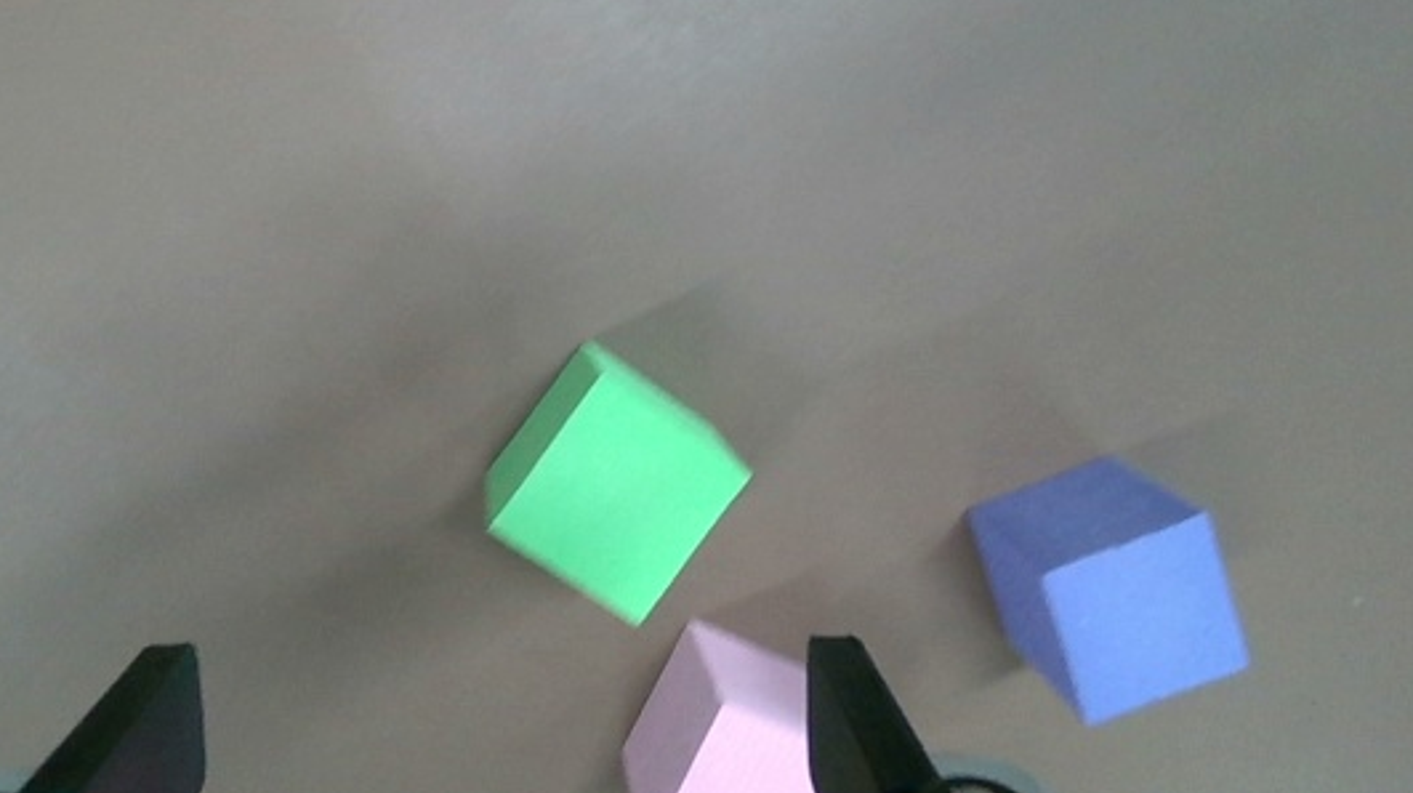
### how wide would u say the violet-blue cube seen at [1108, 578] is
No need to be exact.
About 8 cm

